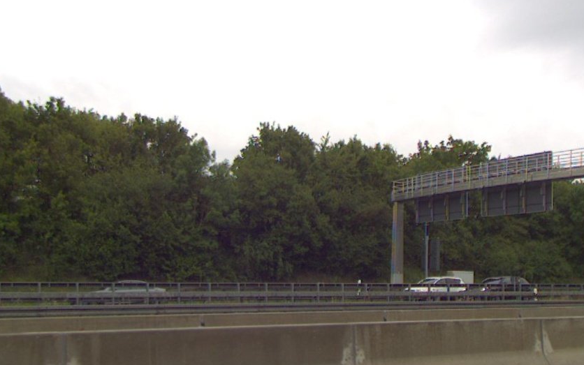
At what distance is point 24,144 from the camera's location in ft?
141

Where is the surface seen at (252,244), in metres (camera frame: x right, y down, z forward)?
(-2.90, 4.36, 49.74)

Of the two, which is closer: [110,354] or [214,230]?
[110,354]

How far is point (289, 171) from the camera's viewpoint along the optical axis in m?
51.0

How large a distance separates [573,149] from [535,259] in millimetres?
28162

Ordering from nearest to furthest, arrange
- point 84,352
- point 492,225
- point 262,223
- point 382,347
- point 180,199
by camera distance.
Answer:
point 84,352, point 382,347, point 180,199, point 262,223, point 492,225

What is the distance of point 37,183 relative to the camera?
4352 centimetres

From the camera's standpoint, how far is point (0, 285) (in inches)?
974

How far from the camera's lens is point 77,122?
50.6 metres

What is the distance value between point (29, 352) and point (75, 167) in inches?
1596

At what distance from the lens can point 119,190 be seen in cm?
4473

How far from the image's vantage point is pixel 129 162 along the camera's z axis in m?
49.6

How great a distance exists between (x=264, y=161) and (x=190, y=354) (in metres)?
44.5

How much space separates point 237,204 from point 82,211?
12.5m

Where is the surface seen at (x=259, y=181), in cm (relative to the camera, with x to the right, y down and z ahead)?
(-240, -5, 5002)

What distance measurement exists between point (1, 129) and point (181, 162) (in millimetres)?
11777

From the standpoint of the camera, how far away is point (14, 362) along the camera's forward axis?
606 cm

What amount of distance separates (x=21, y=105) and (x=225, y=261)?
1820cm

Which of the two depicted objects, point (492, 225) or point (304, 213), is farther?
point (492, 225)

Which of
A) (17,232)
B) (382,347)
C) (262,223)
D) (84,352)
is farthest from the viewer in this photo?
(262,223)

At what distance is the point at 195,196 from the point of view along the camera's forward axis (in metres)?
51.9

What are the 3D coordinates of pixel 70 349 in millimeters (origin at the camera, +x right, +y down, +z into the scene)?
(-2125, 1523, 6353)

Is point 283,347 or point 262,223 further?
point 262,223
